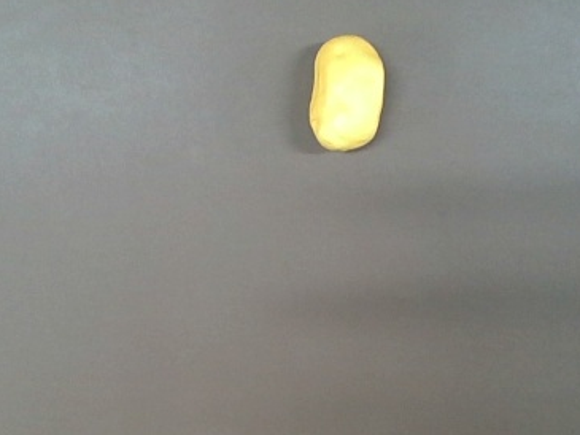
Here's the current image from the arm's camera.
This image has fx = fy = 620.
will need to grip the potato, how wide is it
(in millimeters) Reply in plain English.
To fit around the potato, the fingers should spread 56mm.
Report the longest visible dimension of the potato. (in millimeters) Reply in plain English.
The overall length of the potato works out to 89mm.
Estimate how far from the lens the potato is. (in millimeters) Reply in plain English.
The potato sits 485mm from the camera.
